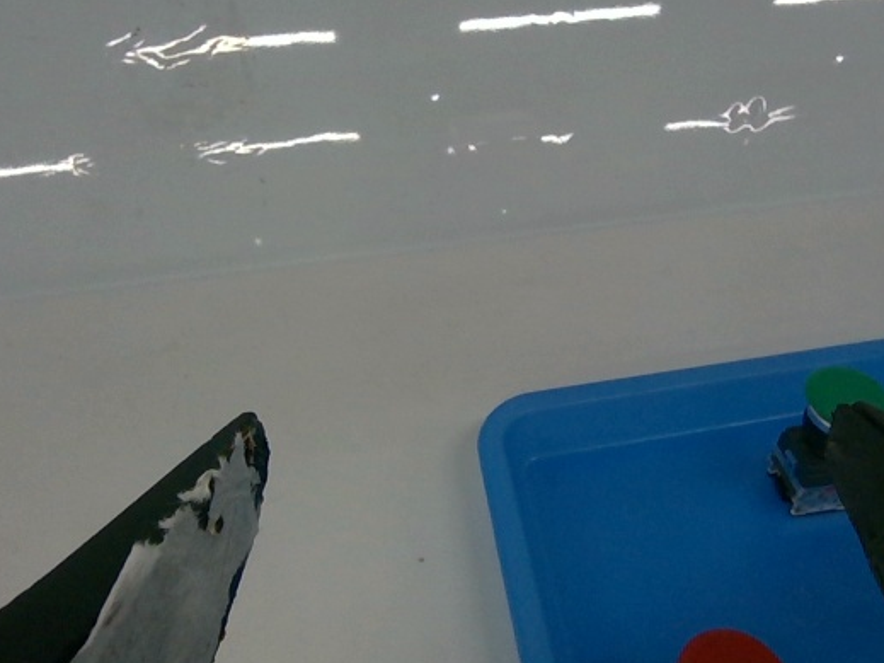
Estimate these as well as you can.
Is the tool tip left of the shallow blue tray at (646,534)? Yes
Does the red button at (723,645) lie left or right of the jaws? Right
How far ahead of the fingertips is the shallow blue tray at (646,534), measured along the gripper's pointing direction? 15.5 cm
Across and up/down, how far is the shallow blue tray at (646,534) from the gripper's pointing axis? Right 6.7 cm; down 21.0 cm
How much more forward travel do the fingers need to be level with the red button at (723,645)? 6.1 cm
